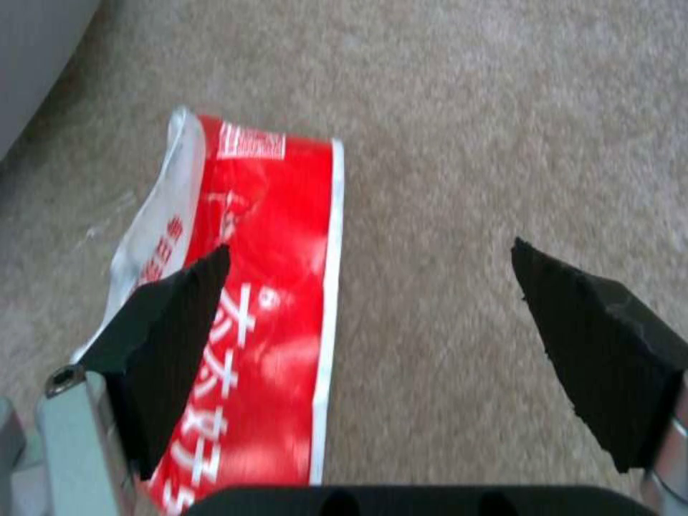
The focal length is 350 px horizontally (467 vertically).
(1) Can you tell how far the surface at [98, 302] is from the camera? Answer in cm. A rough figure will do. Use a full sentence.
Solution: The z-distance from the camera to the surface at [98, 302] is 18 centimetres.
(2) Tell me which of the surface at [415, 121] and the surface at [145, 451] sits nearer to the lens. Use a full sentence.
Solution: When the surface at [415, 121] and the surface at [145, 451] are compared by distance to the camera, the closer is the surface at [145, 451].
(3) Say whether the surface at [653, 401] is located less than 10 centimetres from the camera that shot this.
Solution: yes
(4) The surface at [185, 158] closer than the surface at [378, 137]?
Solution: yes
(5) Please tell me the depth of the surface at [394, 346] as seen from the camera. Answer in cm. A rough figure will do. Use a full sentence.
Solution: Seen from the camera, the surface at [394, 346] lies at a depth of 18 centimetres.
